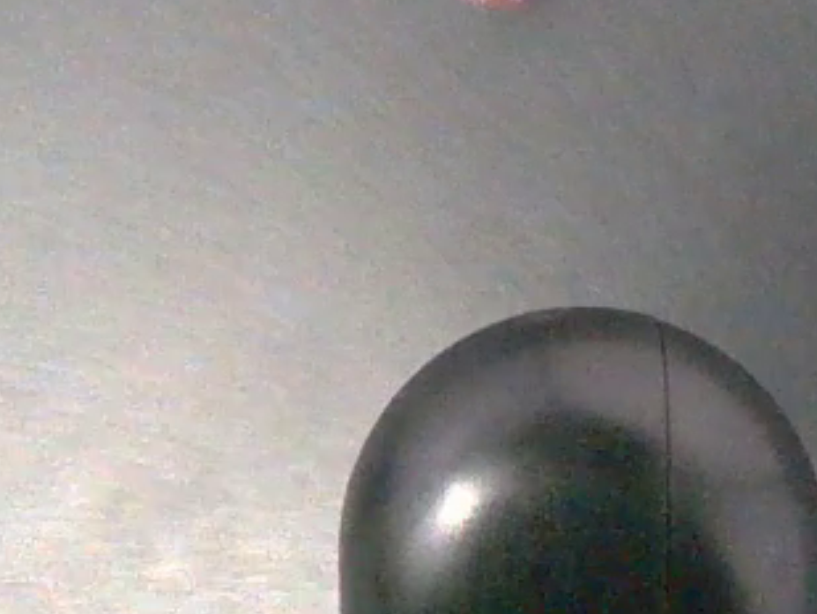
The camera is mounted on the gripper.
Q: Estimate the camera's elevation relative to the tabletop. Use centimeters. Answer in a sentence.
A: The camera is at 19.7 centimetres.
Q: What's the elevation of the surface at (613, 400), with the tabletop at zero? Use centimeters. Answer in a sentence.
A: Its height is 10.7 centimetres.
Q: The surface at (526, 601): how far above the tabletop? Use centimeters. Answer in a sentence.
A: It's 10.9 centimetres up.
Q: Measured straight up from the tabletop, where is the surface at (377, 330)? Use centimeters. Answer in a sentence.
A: Its height is 0.0 centimetres.
